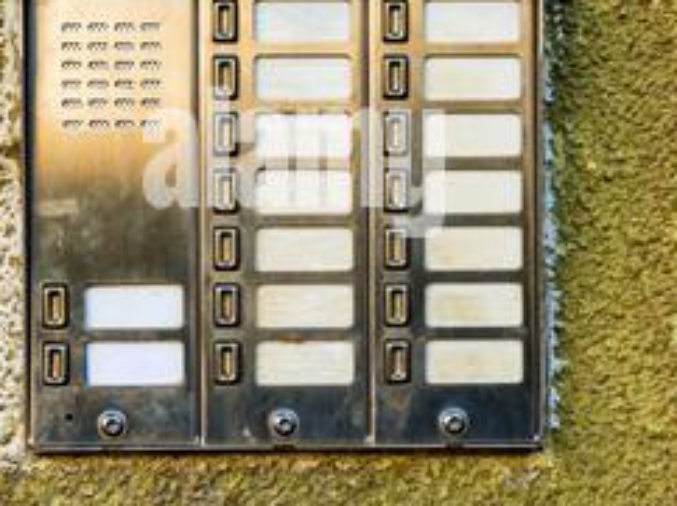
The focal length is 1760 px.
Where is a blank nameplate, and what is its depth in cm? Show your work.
Position in the image: (132, 306)
Endpoints: (85, 306), (183, 306)
Size in the image = 183 - 85 = 98 px
Physical size ≈ 5.8 cm
Depth = focal length * physical size / size in the image = 1760 * 5.8 / 98 = 104.2 cm
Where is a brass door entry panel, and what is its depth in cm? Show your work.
Position in the image: (286, 211)
Endpoints: (29, 194), (538, 222)
Size in the image = sqrt((538 - 29)^2 + (222 - 194)^2) = 510 px
Physical size ≈ 30.0 cm
Depth = focal length * physical size / size in the image = 1760 * 30.0 / 510 = 103.5 cm
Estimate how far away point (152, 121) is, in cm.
103.8
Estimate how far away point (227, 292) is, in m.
1.039
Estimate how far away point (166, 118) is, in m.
1.038
